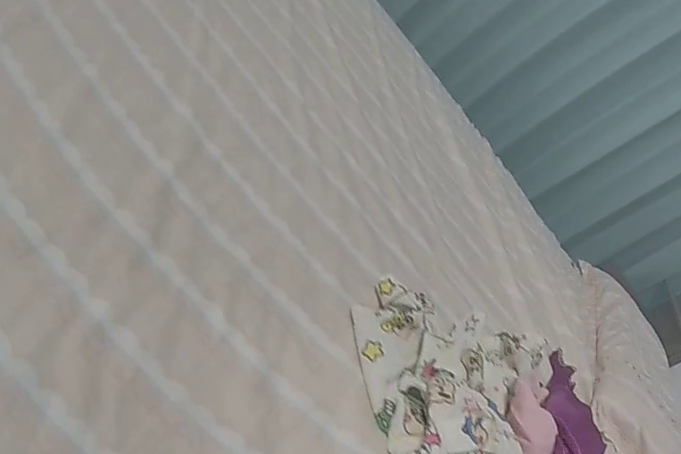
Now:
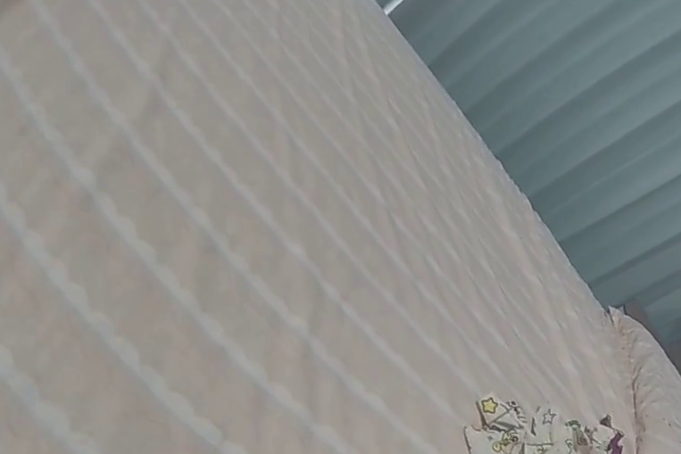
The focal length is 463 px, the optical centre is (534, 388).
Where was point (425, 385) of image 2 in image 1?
[308, 253]
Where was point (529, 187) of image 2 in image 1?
[499, 143]
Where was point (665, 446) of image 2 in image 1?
[626, 389]
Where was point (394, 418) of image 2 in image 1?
[256, 271]
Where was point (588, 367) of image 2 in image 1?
[541, 300]
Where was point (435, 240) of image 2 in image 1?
[357, 141]
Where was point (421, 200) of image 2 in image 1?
[349, 107]
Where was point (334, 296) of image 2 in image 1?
[215, 154]
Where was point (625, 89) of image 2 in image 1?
[594, 39]
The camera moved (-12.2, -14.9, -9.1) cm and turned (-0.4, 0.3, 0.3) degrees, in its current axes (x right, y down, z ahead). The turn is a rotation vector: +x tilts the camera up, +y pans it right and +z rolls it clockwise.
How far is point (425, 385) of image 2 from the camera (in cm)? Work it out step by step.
Same point in image 1: (308, 253)
Lens distortion: too large to triangulate
Depth ~ 56.4 cm
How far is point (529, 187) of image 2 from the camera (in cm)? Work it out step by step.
Same point in image 1: (499, 143)
Lens distortion: too large to triangulate
Depth ~ 163.1 cm
